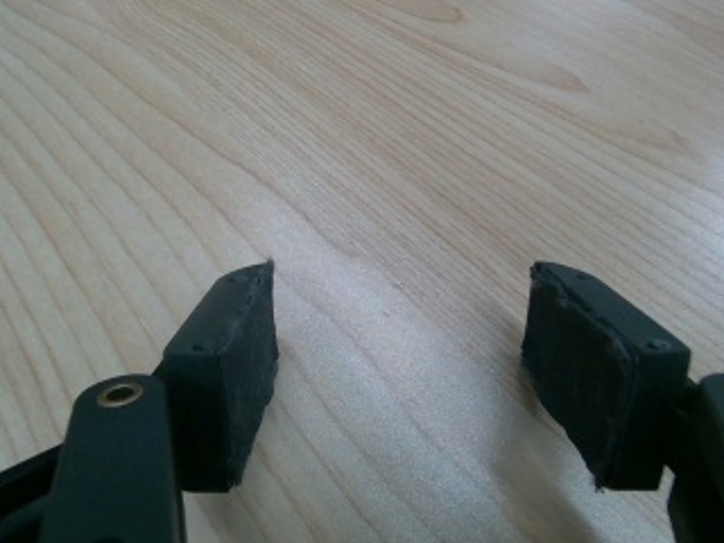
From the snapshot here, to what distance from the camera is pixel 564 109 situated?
149mm

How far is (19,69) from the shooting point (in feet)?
0.525

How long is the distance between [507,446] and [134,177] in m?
0.117

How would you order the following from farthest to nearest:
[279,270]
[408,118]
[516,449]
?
[408,118], [279,270], [516,449]

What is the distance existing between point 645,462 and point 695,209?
89 millimetres

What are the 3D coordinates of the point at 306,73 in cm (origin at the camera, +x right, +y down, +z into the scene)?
(-1.8, -6.4, 15.8)

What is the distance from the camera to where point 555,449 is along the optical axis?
98 millimetres

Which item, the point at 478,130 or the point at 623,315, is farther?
the point at 478,130

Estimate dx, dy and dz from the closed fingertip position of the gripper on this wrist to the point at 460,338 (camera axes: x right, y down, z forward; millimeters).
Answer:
(13, 9, -2)

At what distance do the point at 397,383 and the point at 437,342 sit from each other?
0.044 feet

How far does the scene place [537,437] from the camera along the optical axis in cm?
9.9

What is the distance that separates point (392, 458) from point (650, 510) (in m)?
0.049

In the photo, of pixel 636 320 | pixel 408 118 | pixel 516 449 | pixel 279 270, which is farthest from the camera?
pixel 408 118

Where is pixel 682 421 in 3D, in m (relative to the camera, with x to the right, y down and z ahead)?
(0.042, 0.020, 0.063)

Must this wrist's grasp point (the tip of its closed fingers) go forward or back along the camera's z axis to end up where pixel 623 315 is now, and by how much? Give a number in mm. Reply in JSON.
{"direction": "back", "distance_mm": 41}

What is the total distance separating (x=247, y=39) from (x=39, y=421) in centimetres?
13.2

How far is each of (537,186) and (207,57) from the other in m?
0.114

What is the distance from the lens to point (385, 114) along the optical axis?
0.486 feet

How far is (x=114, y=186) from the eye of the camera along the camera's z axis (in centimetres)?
13.4

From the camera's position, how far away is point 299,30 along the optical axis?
0.170 m

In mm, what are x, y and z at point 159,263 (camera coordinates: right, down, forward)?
(-50, -2, 121)

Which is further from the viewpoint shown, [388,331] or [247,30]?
[247,30]

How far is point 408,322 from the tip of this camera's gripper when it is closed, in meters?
0.006

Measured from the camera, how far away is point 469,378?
106 millimetres

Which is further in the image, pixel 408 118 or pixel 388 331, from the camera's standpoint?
pixel 408 118

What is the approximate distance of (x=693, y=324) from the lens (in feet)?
0.367

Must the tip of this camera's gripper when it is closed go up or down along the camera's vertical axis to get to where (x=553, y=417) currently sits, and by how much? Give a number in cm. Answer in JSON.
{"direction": "down", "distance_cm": 2.4}
